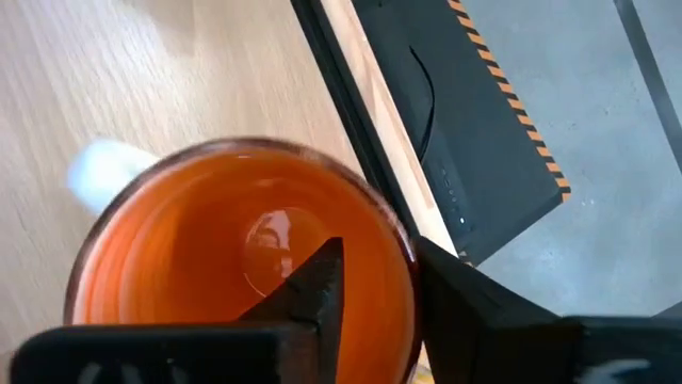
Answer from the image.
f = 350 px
Measured from the camera, the spot at (630, 302) is 1249 mm away.
From the viewpoint of this photo, the spot at (368, 88) is 228 mm away.
The scene depth at the spot at (582, 282) is 1221 mm.
Checking the spot at (302, 277) against the spot at (352, 113), the one with less depth is the spot at (302, 277).
From the viewpoint of this photo, the spot at (538, 72) is 1184 mm away.
Along the camera's viewing axis, the spot at (444, 320) is 76 mm out.
